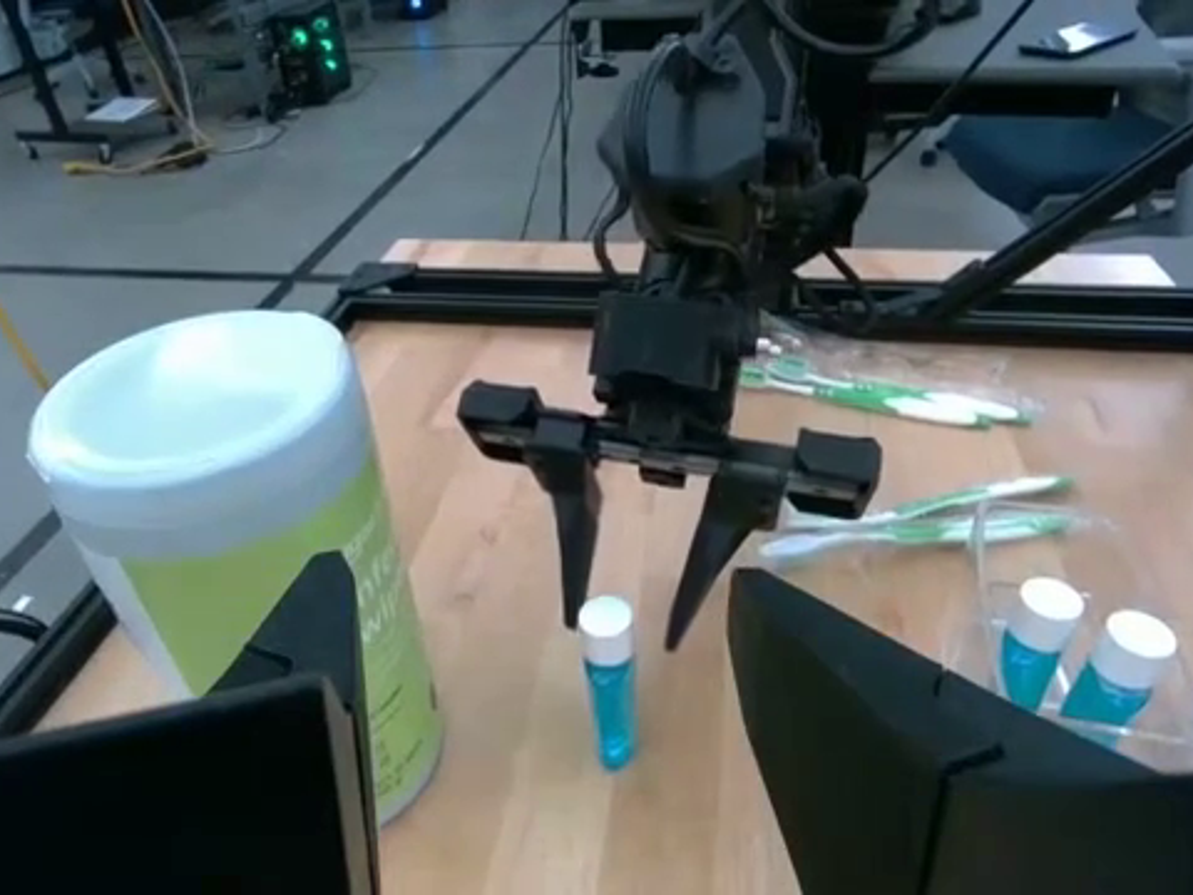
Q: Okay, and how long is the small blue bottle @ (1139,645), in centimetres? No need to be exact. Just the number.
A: 5
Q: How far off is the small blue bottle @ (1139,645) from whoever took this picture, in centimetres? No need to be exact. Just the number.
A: 29
